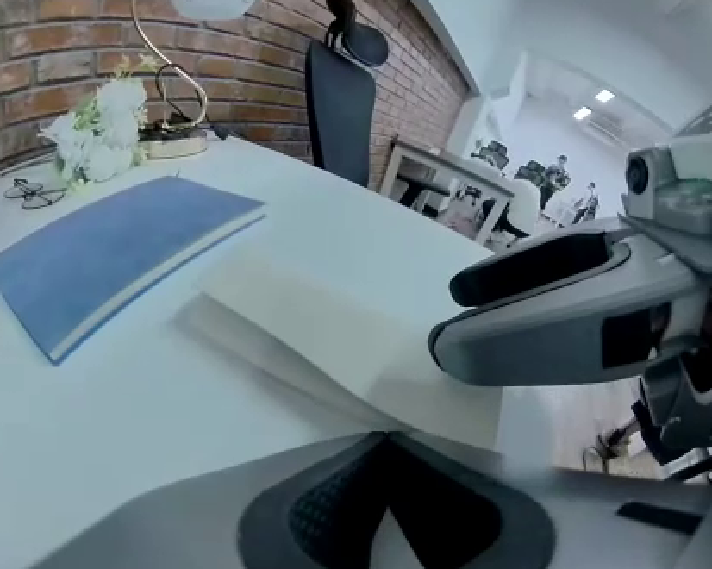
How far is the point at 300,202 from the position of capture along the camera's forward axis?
1.017 feet

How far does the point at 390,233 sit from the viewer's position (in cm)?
30.3

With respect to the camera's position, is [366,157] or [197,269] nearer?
[197,269]

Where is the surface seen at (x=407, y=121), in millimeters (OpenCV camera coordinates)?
(314, -1068, 1551)

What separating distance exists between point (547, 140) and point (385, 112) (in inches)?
165.35

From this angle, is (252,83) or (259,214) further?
(252,83)

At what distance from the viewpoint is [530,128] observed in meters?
3.676

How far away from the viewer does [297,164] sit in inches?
17.47

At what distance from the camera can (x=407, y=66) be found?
3.911 ft

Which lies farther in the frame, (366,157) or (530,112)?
(530,112)

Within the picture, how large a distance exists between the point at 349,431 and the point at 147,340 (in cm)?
11.5

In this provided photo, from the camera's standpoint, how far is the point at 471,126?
2.283 metres

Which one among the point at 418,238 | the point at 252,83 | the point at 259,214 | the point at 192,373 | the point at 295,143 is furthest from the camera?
the point at 295,143

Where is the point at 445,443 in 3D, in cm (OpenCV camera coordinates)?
(3.3, 6.1, 8.5)

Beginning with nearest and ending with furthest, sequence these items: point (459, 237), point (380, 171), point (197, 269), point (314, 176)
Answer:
point (197, 269)
point (459, 237)
point (314, 176)
point (380, 171)

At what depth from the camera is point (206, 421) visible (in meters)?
0.097

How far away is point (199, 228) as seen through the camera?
0.198 metres

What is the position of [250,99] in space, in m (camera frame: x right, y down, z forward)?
(-0.315, -0.546, 0.675)

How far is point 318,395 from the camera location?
0.396 ft

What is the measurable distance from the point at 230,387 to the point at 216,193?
8.50 inches

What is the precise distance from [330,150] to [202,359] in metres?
0.732

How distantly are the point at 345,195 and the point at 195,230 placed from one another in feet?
0.735

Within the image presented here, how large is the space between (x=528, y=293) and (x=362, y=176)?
1.007 m
